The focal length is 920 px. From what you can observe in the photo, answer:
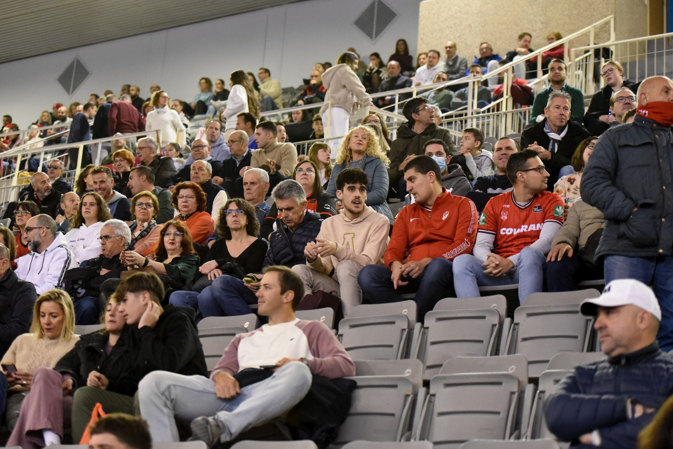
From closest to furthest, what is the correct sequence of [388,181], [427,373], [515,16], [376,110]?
[427,373]
[388,181]
[376,110]
[515,16]

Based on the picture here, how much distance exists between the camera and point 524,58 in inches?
408

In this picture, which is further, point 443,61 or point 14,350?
point 443,61

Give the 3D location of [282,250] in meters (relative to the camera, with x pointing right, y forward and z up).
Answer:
(-0.34, 5.82, -0.17)

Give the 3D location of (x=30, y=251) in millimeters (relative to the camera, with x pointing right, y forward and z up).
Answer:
(-2308, 6960, -203)

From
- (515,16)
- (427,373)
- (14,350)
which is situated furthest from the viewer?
(515,16)

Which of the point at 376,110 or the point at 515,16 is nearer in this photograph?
the point at 376,110

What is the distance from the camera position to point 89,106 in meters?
14.4

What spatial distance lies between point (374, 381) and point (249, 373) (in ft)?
1.71

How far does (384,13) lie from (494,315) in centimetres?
1255

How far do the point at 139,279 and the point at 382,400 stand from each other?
1.34 metres

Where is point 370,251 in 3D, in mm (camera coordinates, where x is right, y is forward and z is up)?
(203, 5488, -159)

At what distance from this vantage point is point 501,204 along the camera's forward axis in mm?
5320

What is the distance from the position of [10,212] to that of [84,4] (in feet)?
29.0

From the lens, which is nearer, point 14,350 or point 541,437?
point 541,437

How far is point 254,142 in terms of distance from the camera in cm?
947

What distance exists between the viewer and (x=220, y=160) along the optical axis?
920 centimetres

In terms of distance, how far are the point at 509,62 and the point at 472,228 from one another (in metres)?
7.01

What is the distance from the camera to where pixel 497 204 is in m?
5.33

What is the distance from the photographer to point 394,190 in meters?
7.65

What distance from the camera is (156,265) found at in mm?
5932

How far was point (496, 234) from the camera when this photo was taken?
5274 millimetres

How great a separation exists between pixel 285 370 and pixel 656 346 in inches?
56.3
